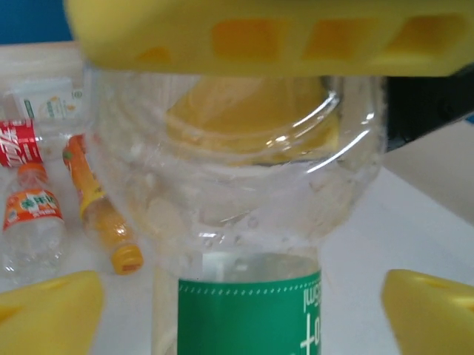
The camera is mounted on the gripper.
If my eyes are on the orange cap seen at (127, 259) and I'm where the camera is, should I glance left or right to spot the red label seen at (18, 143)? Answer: Left.
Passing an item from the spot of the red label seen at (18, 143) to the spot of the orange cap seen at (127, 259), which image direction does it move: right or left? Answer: Right.
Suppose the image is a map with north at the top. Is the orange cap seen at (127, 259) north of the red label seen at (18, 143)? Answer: No.
